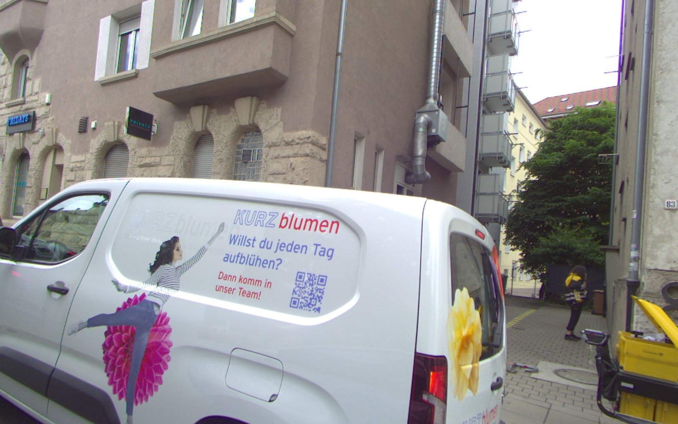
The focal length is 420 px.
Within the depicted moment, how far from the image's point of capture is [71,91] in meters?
12.8

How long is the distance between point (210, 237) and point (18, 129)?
16159 millimetres

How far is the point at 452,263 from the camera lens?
61.7 inches

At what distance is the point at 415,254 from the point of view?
1427mm

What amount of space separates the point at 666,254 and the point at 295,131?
5.85m

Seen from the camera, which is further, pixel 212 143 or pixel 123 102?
pixel 123 102

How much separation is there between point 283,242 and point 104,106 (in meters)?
12.2

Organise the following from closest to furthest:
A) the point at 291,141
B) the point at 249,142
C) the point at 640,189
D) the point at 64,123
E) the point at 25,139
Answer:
the point at 640,189
the point at 291,141
the point at 249,142
the point at 64,123
the point at 25,139

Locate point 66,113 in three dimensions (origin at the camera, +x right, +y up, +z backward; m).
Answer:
(-8.34, 2.87, -12.84)

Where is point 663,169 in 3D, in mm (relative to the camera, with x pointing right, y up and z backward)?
(3780, 468, -4896)

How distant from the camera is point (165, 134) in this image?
1013cm

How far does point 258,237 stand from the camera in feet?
6.44

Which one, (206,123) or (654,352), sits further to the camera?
(206,123)

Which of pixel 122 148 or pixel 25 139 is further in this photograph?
pixel 25 139

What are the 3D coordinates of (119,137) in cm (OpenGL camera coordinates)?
(-585, 189, -1119)

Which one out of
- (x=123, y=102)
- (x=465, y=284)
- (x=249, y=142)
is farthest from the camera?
(x=123, y=102)

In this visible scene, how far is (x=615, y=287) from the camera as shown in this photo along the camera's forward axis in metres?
9.26

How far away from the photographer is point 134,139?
10.7 meters

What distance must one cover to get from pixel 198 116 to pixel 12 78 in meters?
10.7

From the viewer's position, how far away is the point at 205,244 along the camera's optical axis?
2.12 meters

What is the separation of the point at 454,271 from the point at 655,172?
15.5ft

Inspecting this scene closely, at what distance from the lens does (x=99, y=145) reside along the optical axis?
459 inches

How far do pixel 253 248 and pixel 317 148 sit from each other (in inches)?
237
